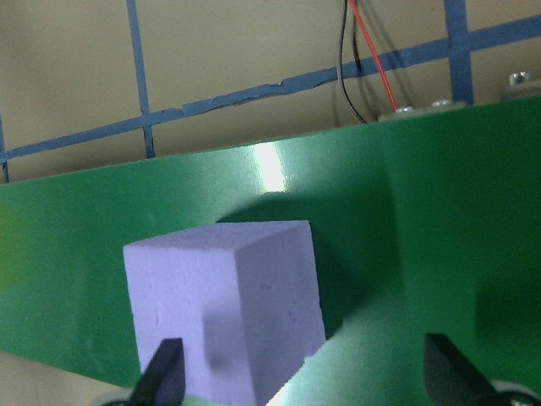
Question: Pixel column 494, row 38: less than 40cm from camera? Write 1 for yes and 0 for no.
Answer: 1

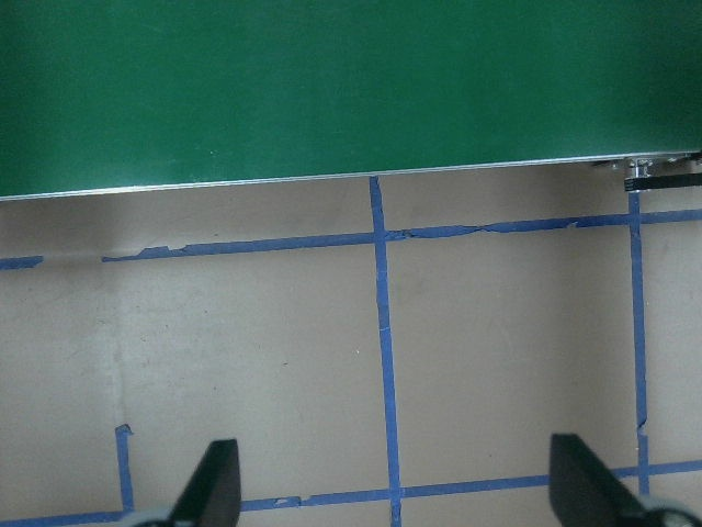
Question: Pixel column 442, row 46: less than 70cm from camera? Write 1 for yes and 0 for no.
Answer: 1

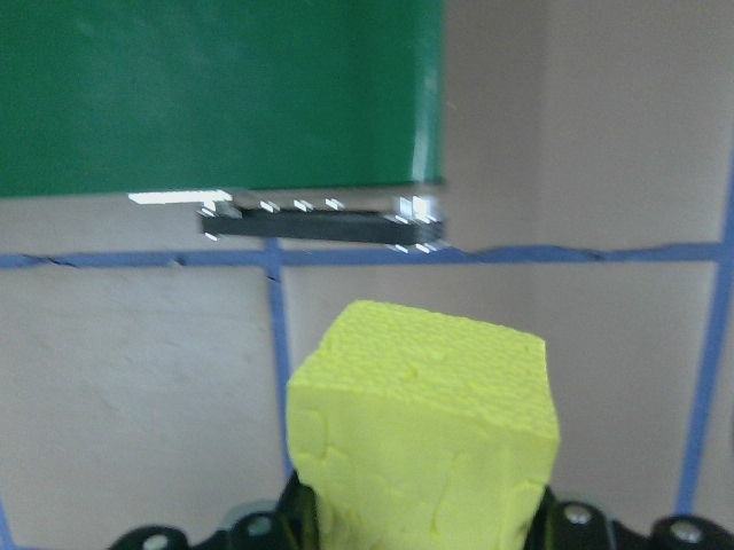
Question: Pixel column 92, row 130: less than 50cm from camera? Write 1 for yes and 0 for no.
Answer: 1

